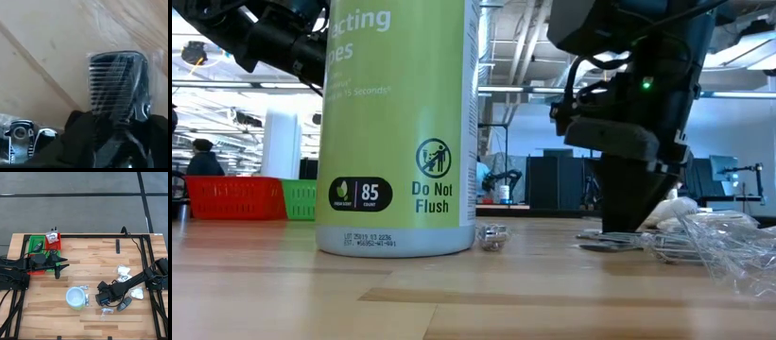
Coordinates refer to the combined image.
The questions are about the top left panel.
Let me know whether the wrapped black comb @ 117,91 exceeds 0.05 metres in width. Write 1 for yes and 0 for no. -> 0
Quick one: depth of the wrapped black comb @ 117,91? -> I'd estimate 4 inches.
